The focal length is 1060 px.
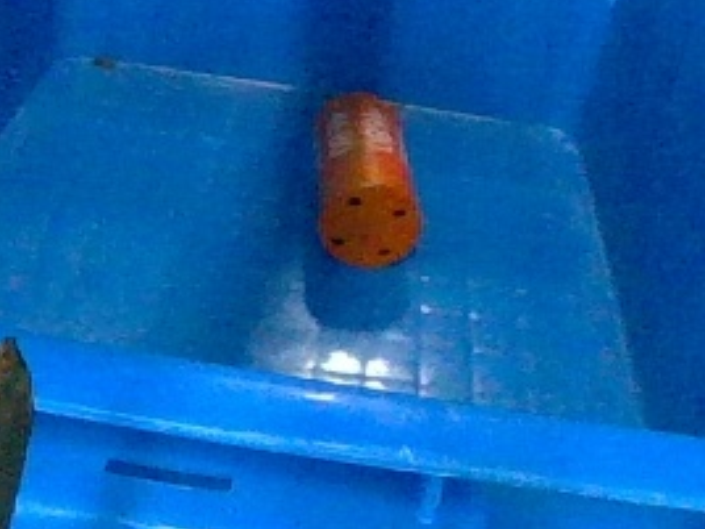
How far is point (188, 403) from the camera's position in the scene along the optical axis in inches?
6.15

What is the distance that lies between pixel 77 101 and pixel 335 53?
139 millimetres

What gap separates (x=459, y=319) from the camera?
0.451 meters

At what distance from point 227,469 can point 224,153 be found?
36.9 cm

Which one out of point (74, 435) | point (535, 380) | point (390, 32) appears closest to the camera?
point (74, 435)

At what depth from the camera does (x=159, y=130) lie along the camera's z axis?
0.534 m

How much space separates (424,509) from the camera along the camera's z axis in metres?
0.167

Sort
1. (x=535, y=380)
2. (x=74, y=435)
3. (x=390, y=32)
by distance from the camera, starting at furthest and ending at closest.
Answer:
(x=390, y=32) > (x=535, y=380) > (x=74, y=435)

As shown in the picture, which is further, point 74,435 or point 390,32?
point 390,32

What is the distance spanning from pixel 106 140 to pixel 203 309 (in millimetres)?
134

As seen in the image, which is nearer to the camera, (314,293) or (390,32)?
(314,293)

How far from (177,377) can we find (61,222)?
32.3 cm

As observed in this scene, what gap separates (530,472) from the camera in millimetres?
155

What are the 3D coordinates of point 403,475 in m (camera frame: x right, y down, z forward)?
(0.008, 0.034, 0.172)

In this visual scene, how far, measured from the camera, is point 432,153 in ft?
1.798

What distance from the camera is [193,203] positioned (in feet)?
1.607

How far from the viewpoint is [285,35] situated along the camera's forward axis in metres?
0.560

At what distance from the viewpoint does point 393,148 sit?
1.576 ft

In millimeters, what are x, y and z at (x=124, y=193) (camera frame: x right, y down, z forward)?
(-107, -34, 490)

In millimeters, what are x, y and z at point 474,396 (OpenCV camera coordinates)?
(47, 51, 416)

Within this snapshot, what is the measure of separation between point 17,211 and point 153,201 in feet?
0.202

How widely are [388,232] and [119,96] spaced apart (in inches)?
7.27

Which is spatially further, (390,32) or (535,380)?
(390,32)
